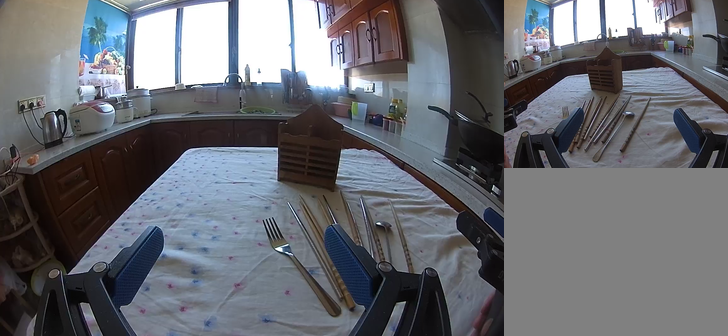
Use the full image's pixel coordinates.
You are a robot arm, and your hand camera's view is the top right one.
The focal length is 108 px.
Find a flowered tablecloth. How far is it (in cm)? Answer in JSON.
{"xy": [678, 97], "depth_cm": 35.0}
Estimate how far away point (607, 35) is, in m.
2.005
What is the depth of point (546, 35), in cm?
179.0
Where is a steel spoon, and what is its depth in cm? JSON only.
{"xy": [615, 132], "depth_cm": 22.7}
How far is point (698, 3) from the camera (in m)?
0.608
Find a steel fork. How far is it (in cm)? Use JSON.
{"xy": [565, 112], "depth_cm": 30.4}
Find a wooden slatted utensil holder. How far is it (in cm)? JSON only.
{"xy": [605, 72], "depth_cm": 42.0}
